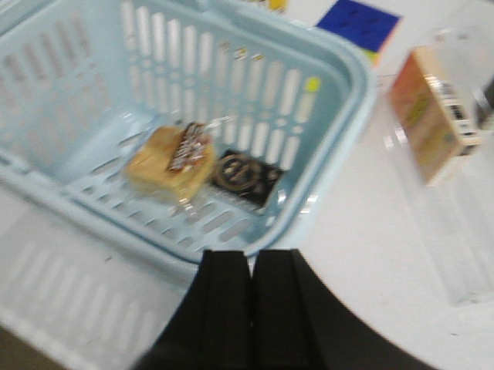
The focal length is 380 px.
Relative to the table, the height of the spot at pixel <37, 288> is 0.0 cm.
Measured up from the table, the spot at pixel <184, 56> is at 12.4 cm.
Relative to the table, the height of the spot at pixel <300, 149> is 7.2 cm.
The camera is 38.8 cm above the table.
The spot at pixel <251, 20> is 18.7 cm above the table.
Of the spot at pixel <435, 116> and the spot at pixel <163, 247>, the spot at pixel <435, 116> is lower.
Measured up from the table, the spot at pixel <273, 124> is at 8.7 cm.
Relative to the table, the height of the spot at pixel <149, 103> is 3.7 cm.
